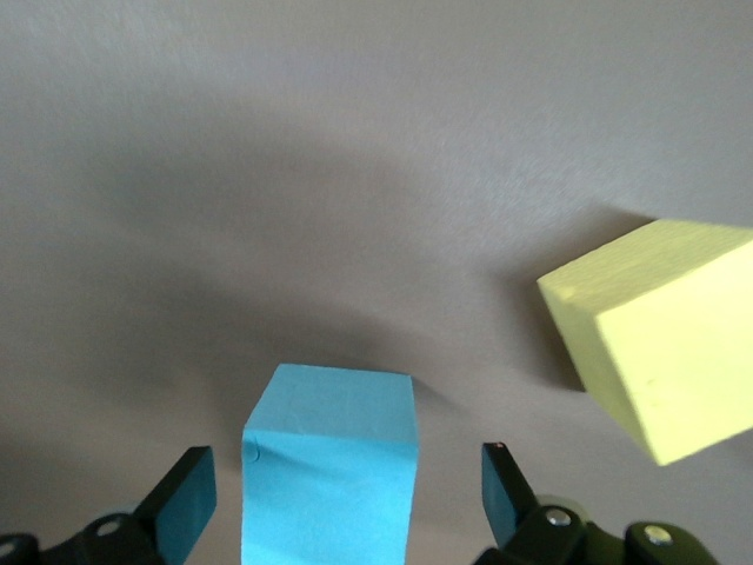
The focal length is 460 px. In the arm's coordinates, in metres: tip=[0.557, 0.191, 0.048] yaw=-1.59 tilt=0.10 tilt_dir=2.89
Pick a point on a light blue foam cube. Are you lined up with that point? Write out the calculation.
Light blue foam cube: at (331, 465)
Spot straight below the gripper: (349, 450)
Gap right in the image ≈ -0.005 m
Gap up in the image ≈ -0.001 m
Image right, in the arm's axes = (cos(yaw), sin(yaw)) = (cos(-1.59), sin(-1.59)) = (-0.019, -1.000)
Image up, in the arm's axes = (-sin(yaw), cos(yaw)) = (1.000, -0.019)
Move = gap right * image right + gap up * image up = -0.005 * (-0.019, -1.000) + (-0.001) * (1.000, -0.019) = (-0.001, 0.005) m
Target = tip + move = (0.557, 0.191) + (-0.001, 0.005) = (0.556, 0.196) m
Distance to move = sqrt((-0.001)^2 + 0.005^2) = 0.005 m
Lined up (within 0.02 m)? 0.005 < 0.02, so yes
